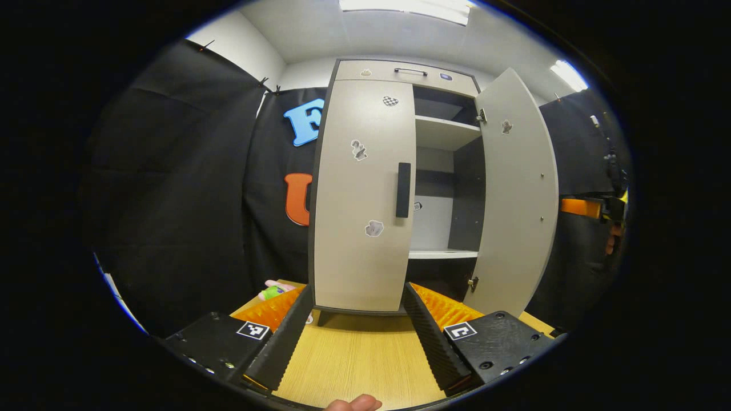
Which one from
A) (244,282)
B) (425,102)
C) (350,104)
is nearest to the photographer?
(350,104)

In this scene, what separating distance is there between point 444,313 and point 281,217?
85.3 centimetres

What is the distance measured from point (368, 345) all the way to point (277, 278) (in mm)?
662

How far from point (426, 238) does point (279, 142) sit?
885 millimetres

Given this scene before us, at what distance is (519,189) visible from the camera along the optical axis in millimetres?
293

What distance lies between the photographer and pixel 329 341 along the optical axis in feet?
1.281

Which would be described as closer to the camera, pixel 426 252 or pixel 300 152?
pixel 426 252

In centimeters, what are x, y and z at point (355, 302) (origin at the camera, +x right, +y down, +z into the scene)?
(-2.4, 28.9, 43.4)

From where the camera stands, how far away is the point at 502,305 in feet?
0.934

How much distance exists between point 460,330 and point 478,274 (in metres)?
0.502

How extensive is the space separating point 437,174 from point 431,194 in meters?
0.096

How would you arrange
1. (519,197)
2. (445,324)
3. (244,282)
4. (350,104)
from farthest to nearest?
1. (244,282)
2. (350,104)
3. (519,197)
4. (445,324)

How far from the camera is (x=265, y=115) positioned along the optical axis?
79.5cm

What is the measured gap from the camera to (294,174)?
81.3cm

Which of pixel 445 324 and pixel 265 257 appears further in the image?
pixel 265 257

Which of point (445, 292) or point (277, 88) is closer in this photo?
point (445, 292)

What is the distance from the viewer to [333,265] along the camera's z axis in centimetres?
43.2

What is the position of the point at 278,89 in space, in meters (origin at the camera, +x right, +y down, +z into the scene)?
(-0.548, -0.864, 0.825)

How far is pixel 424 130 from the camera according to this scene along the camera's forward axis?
19.61 inches

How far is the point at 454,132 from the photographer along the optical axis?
18.50 inches

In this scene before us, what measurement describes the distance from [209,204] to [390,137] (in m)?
0.732

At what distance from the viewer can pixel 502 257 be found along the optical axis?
342mm

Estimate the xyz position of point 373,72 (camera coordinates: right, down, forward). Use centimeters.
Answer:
(2.8, -48.8, 42.0)
